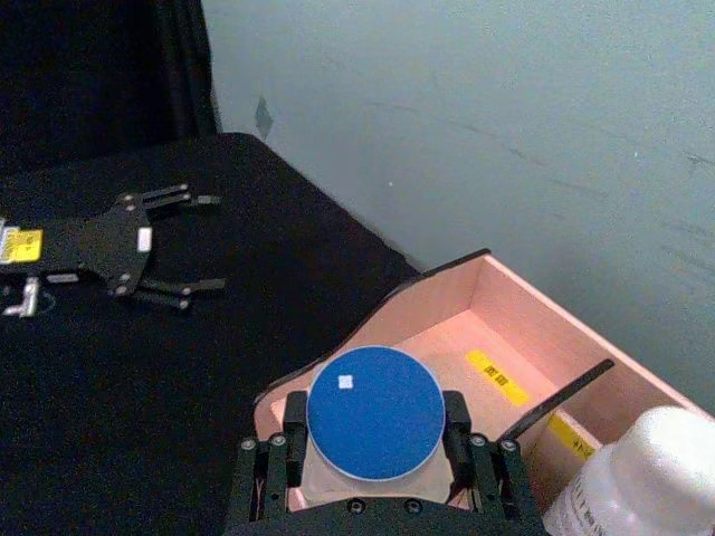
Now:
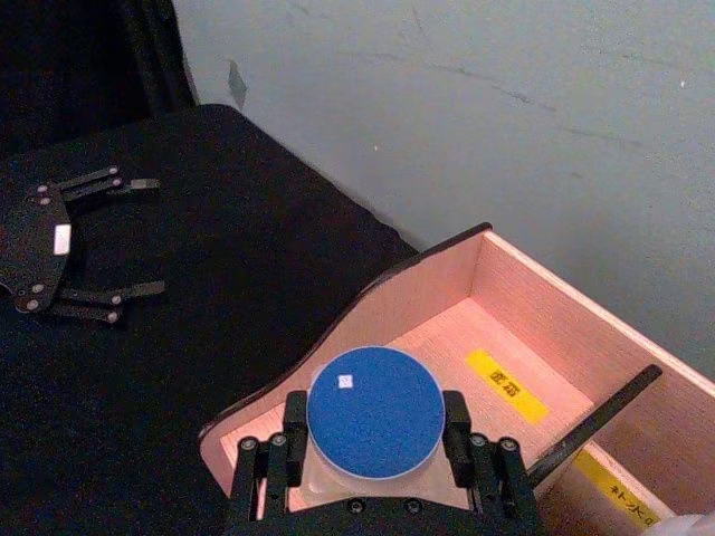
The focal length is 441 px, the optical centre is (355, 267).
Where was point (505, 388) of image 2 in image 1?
[496, 379]
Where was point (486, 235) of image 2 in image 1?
[486, 258]
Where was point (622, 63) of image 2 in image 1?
[594, 134]
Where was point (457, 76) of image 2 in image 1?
[466, 131]
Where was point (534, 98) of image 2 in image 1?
[527, 154]
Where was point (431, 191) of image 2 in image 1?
[437, 223]
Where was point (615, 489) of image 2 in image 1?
[576, 442]
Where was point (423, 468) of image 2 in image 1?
moved
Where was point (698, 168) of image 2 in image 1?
[648, 216]
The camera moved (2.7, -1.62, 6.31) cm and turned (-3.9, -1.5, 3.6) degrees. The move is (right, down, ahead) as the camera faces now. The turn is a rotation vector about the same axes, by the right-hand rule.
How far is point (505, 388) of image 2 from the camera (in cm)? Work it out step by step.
Same point in image 1: (496, 379)
Lens distortion: small
Without the rotation = (496, 379) rotated by (3.9, 1.5, -3.6) degrees = (513, 339)
Parallax in y = 339 - 388 = -49 px
Pixels from centre = 339 - 267 = 72 px
Depth = (focal length × move down - pixels from centre × move ahead) / parallax = (441 × (-1.62) - 72 × 6.31) / (-49) = (-714.42 - 454.32) / (-49) = -1168.74 / (-49) = 23.9 cm
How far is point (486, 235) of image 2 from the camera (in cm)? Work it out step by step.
Same point in image 1: (486, 258)
Lens distortion: small
Without the rotation = (486, 258) rotated by (3.9, 1.5, -3.6) degrees = (497, 219)
Parallax in y = 219 - 235 = -16 px
Pixels from centre = 219 - 267 = -48 px
Depth = (focal length × move down - pixels from centre × move ahead) / parallax = (441 × (-1.62) - (-48) × 6.31) / (-16) = (-714.42 - (-302.88)) / (-16) = -411.54 / (-16) = 25.7 cm
